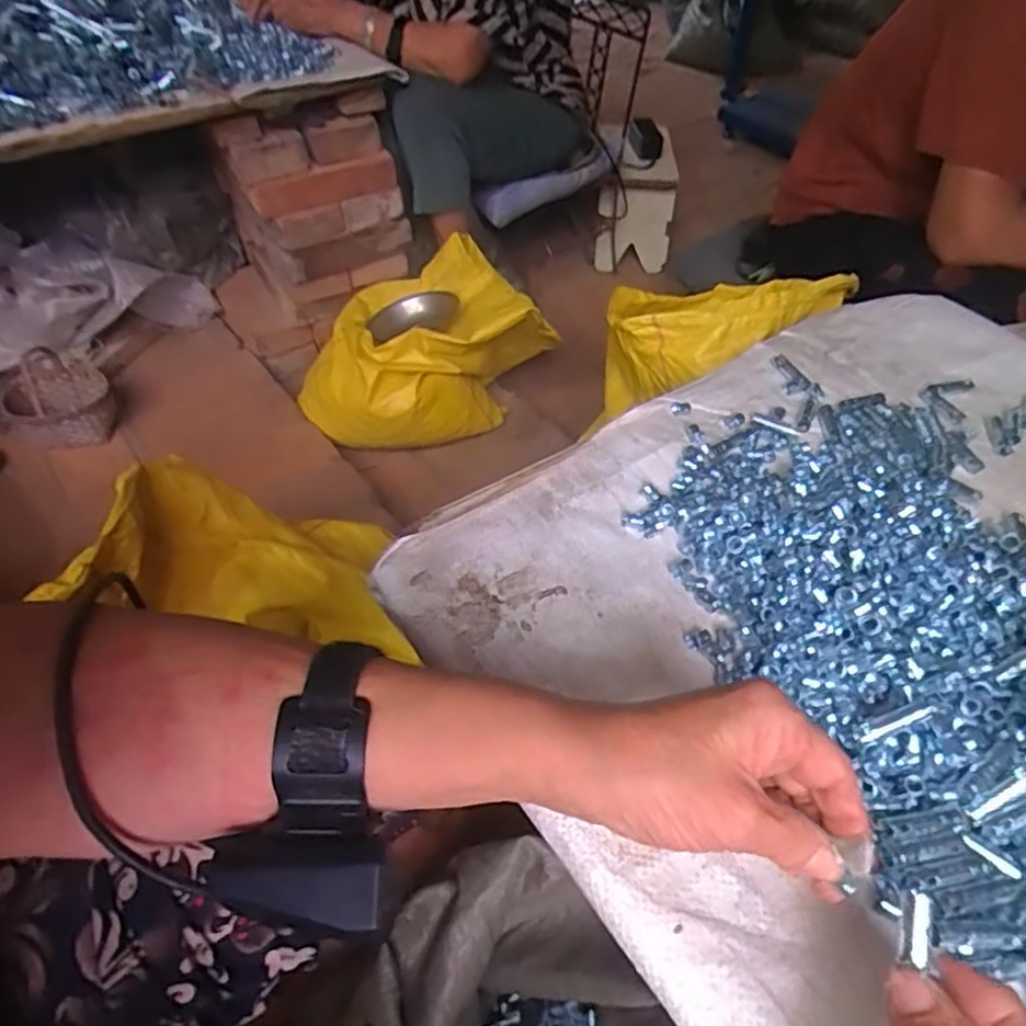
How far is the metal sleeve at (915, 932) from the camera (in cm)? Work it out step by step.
Edge pixels: (917, 892), (917, 971)
Physical size ≈ 3.0 cm
Apparent size = 971 - 892 = 79 px
Focal length ≈ 690 px
Distance from the camera = focal length · physical size / apparent size = 690 · 3.0 / 79 = 26.2 cm
